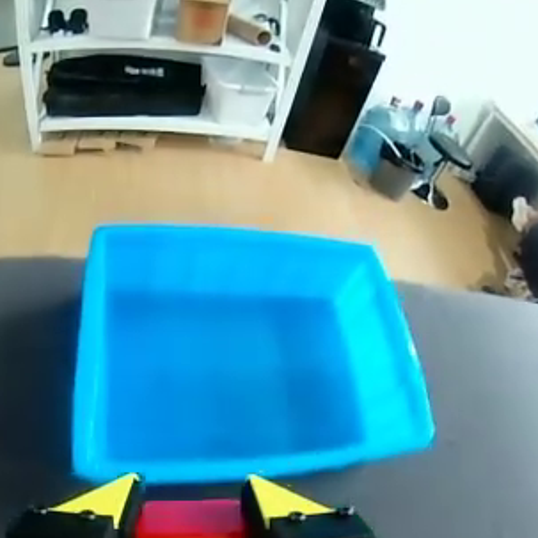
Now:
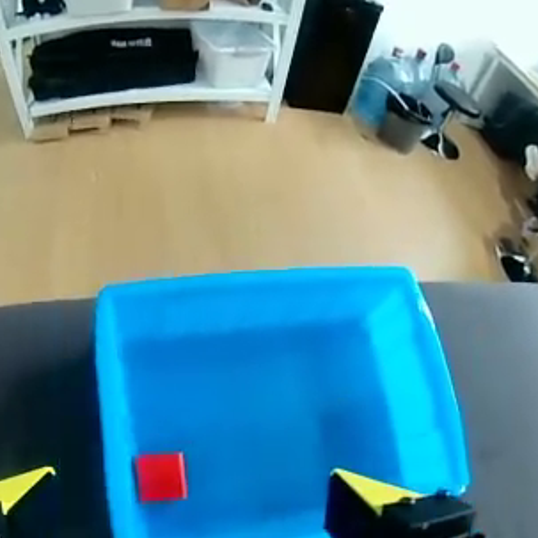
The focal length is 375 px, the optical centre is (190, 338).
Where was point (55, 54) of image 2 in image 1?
[72, 72]
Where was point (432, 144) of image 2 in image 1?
[422, 194]
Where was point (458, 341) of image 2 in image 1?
[426, 333]
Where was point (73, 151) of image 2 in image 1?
[77, 169]
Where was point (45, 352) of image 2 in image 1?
[35, 298]
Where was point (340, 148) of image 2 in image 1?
[332, 191]
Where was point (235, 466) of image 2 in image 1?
[202, 412]
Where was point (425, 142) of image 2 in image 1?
[415, 192]
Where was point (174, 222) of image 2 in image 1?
hidden
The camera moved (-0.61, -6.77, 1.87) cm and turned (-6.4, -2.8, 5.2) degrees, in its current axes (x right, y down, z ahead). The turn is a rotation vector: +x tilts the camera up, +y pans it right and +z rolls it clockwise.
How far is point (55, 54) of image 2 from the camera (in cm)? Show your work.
In image 1: (72, 72)
Lens distortion: too large to triangulate
Depth by eye ≈ 114.5 cm
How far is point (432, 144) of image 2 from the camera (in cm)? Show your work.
In image 1: (422, 194)
Lens distortion: too large to triangulate
Depth by eye ≈ 151.7 cm
